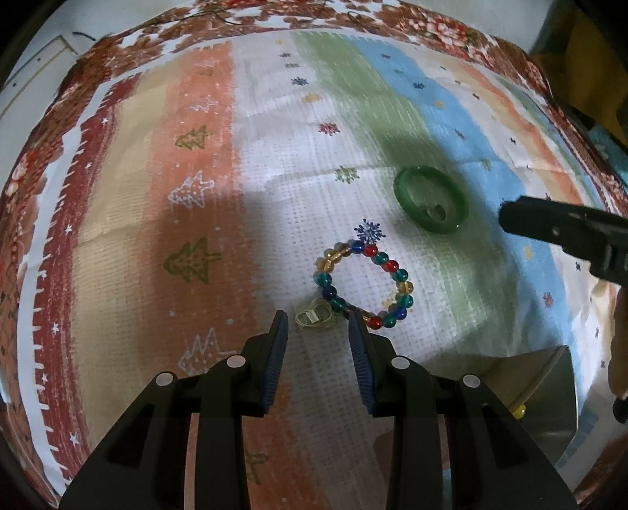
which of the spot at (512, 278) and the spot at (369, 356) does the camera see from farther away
The spot at (512, 278).
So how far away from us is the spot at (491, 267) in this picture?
18.2 cm.
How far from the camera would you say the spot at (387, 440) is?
12.5 cm.
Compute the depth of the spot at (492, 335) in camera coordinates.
16.0 cm.
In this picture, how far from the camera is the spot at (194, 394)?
6.4 cm.
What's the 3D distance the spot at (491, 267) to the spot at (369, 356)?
17.6 cm.
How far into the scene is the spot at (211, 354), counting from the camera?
13.3 cm.
